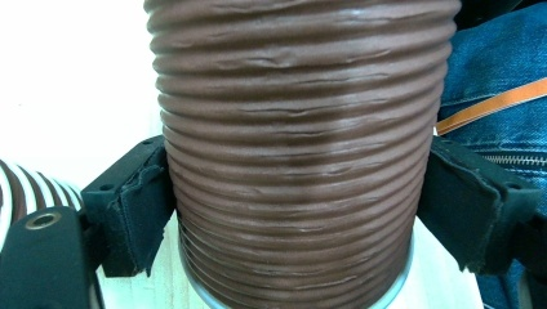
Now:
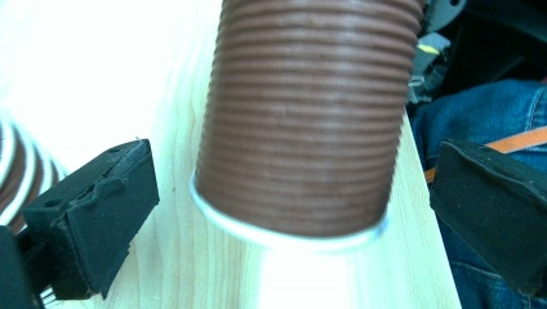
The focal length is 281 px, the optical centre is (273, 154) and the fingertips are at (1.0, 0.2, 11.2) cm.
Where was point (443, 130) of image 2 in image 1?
[458, 73]
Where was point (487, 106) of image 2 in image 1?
[514, 40]
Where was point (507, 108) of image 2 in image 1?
[541, 42]
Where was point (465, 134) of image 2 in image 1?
[485, 77]
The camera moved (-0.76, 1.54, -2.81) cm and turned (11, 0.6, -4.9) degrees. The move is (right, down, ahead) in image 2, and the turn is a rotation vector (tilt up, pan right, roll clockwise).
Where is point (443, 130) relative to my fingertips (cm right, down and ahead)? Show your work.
In image 1: (458, 73)
Lens distortion: small
With the camera's turn undone = (458, 73) rotated by (-11, -0.6, 4.9) degrees = (452, 144)
Parallax in y = 144 − 130 = 14 px
Pixels from centre = 144 − 154 = -10 px
Depth = (focal length × move down − pixels from centre × move ahead) ÷ parallax = (281 × 1.54 − (-10) × (-2.81)) ÷ 14 = (432.74 − 28.1) ÷ 14 = 404.64 ÷ 14 = 28.9 cm
Right of the camera = (x − centre x) × depth ÷ focal length = (443 − 273) × 28.9 ÷ 281 = 17.5 cm
Down from the camera = (y − centre y) × depth ÷ focal length = (130 − 154) × 28.9 ÷ 281 = -2.5 cm
From the fingertips = (right, down, depth) − fingertips = (17.5, -2.5, 28.9) − (1.0, 0.2, 11.2) = (16.5, -2.7, 17.7) cm
Would closing now pinch that exact spot? no
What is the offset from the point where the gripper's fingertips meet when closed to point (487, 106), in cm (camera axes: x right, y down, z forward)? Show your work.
In image 1: (514, 40)
Lens distortion: small
With the camera's turn undone = (514, 40) rotated by (-11, -0.6, 4.9) degrees = (503, 119)
Parallax in x = 503 − 487 = 16 px
Pixels from centre = 503 − 273 = 230 px
Depth = (focal length × move right − pixels from centre × move ahead) ÷ parallax = (281 × (-0.76) − 230 × (-2.81)) ÷ 16 = (-213.56 − (-646.3)) ÷ 16 = 432.74 ÷ 16 = 27.0 cm
Right of the camera ≈ 20.7 cm
Down from the camera ≈ -4.7 cm
From the fingertips = (right, down, depth) − fingertips = (20.7, -4.7, 27.0) − (1.0, 0.2, 11.2) = (19.7, -4.9, 15.8) cm
Would closing now pinch that exact spot? no
